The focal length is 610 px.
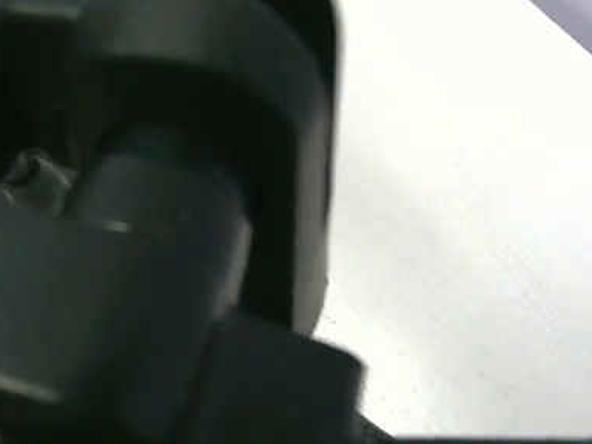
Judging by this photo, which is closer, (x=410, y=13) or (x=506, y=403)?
(x=506, y=403)

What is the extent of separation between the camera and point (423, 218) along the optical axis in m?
0.372

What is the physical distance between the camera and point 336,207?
1.255 feet

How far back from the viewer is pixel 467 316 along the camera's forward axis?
343 millimetres

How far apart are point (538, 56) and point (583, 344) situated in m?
0.189

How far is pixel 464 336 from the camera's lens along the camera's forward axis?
33.9 centimetres

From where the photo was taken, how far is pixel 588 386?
12.60 inches

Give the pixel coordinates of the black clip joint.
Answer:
[142, 239]

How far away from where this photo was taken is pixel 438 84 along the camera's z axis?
41.1 cm

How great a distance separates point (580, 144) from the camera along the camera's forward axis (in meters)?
0.380

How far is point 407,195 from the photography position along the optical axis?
380 mm

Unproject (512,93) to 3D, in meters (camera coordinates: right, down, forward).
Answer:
(0.136, -0.081, 0.401)

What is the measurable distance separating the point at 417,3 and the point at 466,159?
0.424 ft

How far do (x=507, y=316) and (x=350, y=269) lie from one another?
0.298 ft

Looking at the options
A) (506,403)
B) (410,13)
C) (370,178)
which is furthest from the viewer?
(410,13)

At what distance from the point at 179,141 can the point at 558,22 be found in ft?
1.374

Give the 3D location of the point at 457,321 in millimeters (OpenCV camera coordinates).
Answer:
(89, 56, 343)

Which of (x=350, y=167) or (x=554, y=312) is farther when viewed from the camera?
(x=350, y=167)
